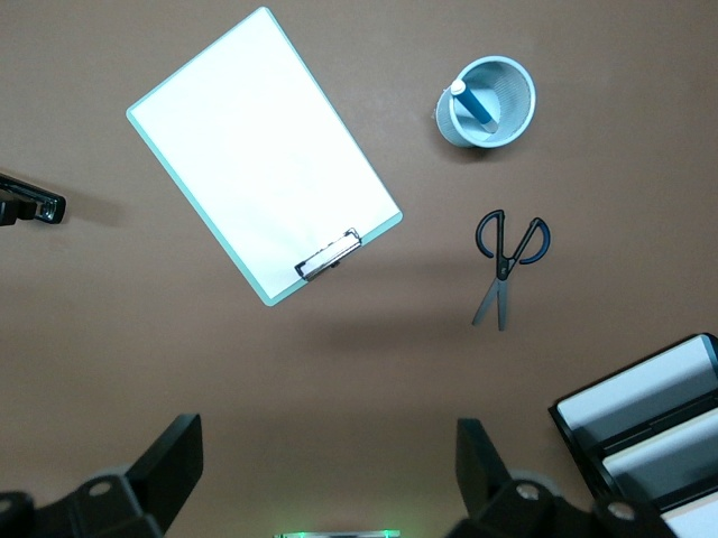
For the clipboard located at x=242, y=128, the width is 9 in.
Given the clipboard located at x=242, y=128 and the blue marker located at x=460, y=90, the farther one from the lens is the clipboard.
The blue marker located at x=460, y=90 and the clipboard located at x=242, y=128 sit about 11 in from each other.
